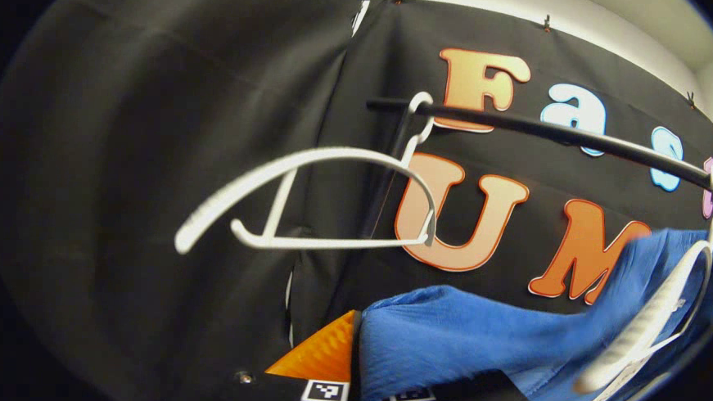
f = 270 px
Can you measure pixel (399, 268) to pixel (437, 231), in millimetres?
about 166 mm
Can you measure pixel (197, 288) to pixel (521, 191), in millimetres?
about 792 mm
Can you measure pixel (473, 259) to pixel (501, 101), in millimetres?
about 477 mm
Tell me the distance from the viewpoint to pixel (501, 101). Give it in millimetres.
about 568 mm
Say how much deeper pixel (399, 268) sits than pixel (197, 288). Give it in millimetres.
about 233 mm
